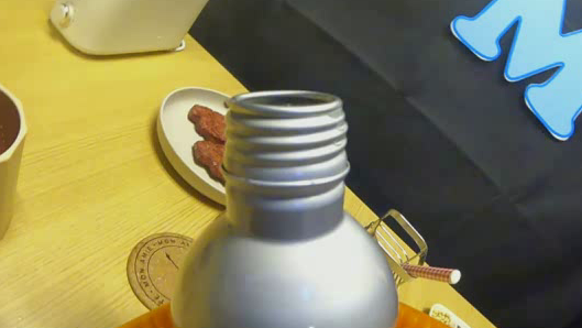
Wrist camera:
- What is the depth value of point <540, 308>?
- 66.7 centimetres, roughly.
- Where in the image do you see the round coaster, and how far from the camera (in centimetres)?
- <152, 269>, 26.7 centimetres
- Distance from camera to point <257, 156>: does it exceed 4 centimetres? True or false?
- true
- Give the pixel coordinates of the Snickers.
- I can't tell, because I don't see any Snickers.
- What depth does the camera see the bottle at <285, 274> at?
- Approximately 7.8 centimetres.
